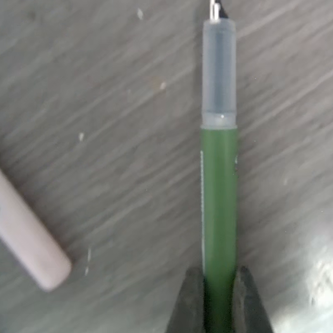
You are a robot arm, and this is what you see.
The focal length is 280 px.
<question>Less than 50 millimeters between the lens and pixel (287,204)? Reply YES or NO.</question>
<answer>NO</answer>
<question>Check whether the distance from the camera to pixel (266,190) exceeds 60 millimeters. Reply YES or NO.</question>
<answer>YES</answer>
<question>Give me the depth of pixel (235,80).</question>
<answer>Approx. 78 millimeters</answer>
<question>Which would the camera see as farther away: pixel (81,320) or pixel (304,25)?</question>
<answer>Pixel (81,320)</answer>
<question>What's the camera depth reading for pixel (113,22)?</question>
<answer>Approx. 90 millimeters</answer>
